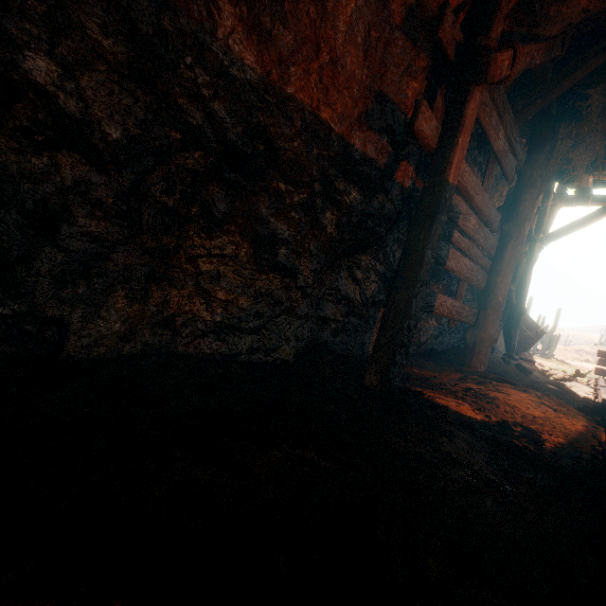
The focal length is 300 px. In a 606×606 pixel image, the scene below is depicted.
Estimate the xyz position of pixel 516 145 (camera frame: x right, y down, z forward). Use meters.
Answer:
(2.79, -2.06, 3.96)

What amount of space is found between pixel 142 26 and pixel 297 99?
3.21 feet

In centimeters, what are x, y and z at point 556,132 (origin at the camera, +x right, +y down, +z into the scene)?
(352, -238, 421)

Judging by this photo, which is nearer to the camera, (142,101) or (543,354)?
(142,101)

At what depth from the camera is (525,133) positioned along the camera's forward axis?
4.75 metres

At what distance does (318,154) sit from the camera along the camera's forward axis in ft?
7.86

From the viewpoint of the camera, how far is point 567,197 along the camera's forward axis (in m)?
7.58

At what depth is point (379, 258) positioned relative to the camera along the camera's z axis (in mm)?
3506

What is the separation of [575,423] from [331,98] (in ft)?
12.0

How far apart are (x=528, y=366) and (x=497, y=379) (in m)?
3.28

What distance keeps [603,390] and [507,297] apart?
218cm

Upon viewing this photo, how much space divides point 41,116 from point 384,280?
332 centimetres

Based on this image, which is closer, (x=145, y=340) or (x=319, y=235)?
(x=145, y=340)

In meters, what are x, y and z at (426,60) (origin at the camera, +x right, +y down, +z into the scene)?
(1.06, -2.08, 2.59)

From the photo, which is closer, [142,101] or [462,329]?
[142,101]

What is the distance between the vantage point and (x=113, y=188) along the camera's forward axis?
1651 millimetres

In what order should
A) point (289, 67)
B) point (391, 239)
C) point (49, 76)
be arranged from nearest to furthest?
point (49, 76) < point (289, 67) < point (391, 239)

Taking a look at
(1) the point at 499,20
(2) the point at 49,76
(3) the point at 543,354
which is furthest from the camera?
(3) the point at 543,354

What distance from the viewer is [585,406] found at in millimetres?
4082

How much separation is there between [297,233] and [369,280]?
1.32 m

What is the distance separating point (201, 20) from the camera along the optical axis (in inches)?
67.8

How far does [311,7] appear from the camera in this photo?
1.98 metres

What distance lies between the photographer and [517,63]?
2436 mm
